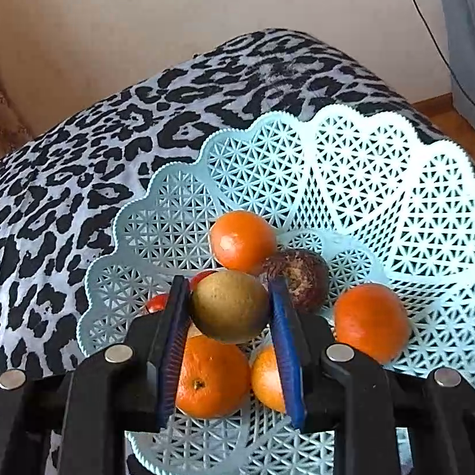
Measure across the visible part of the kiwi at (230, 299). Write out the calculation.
Physical span ≈ 2.5 cm
Endpoints: (226, 343), (234, 269)
Apparent span = √((234 - 226)² + (343 - 269)²) = 74 px
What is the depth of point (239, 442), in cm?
12.9
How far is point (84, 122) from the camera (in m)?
0.506
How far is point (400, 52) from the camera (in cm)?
113.6
